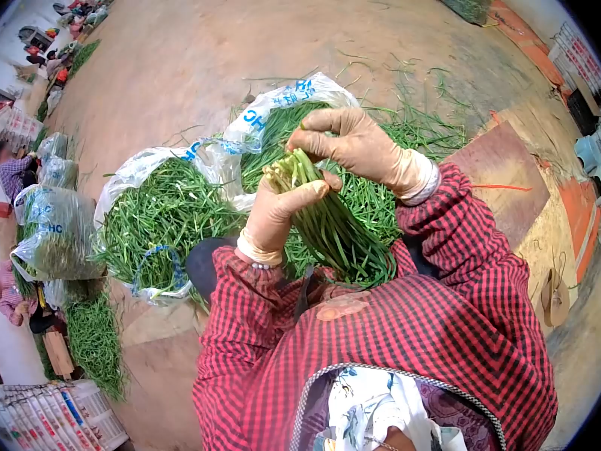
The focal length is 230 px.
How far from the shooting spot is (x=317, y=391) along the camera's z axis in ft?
0.572

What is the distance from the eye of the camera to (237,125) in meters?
0.701

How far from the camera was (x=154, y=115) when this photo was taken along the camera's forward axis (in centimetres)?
111.5

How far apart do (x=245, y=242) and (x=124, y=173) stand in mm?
513

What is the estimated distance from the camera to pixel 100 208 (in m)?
0.553

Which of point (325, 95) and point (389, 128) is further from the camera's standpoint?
point (389, 128)

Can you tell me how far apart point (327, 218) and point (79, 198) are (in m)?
1.539

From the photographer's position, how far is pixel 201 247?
463 mm

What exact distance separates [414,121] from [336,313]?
2.971ft

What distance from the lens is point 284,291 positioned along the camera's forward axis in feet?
1.588

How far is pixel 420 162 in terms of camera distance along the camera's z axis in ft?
0.695

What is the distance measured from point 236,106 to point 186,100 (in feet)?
1.242

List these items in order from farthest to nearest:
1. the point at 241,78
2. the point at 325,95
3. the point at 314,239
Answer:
the point at 241,78 > the point at 325,95 > the point at 314,239

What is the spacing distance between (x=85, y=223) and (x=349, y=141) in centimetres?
144.9

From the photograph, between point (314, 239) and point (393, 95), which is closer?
point (314, 239)

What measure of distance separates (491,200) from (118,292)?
5.622 ft

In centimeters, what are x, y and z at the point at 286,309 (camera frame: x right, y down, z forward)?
(-2.7, 17.3, 45.7)

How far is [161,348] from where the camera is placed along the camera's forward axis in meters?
0.896

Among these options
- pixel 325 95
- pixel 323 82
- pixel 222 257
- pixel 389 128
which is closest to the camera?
pixel 222 257

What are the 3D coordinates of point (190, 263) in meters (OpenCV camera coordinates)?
(-0.236, 0.081, 0.453)

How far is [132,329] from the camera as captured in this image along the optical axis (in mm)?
953

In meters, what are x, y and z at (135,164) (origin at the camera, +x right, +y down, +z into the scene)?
(-0.489, -0.186, 0.541)
